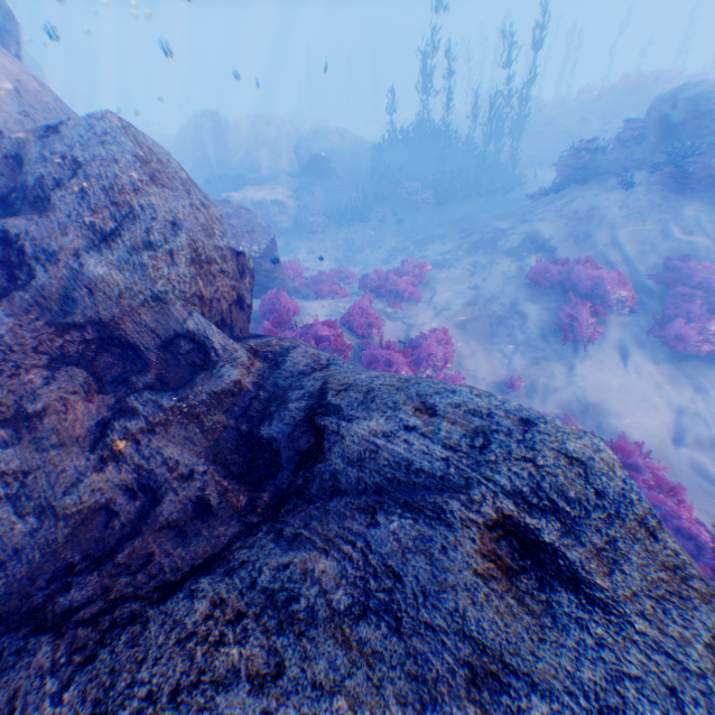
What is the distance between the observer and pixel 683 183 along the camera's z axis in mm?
10119

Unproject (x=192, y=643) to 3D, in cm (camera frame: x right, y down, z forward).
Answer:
(-99, 171, 214)

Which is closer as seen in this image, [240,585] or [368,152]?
[240,585]

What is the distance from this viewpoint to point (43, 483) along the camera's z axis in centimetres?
329

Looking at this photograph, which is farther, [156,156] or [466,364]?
[466,364]

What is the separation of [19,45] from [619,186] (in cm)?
1920

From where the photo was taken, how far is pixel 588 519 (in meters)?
2.44

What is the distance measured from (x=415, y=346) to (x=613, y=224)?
7.58 m

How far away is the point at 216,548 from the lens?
288cm

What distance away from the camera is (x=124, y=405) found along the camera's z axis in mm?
3720

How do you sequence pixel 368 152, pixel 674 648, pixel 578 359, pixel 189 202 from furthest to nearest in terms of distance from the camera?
pixel 368 152 > pixel 578 359 > pixel 189 202 > pixel 674 648

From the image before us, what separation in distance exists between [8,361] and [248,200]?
57.6 ft

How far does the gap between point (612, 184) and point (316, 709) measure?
50.2 ft

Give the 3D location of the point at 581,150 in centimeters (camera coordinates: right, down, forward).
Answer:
(851, -788, 1366)

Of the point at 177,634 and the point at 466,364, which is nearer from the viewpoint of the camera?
the point at 177,634

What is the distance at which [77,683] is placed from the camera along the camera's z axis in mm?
1984

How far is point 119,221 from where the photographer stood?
4.36 metres

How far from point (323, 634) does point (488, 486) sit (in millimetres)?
1430

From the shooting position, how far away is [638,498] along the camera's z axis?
8.18 feet

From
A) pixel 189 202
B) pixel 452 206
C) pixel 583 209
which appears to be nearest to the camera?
pixel 189 202

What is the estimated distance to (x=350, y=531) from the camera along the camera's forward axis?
9.02 ft

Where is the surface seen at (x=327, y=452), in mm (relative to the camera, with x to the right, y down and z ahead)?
(-265, 840, 3184)

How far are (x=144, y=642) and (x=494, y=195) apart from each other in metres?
21.4
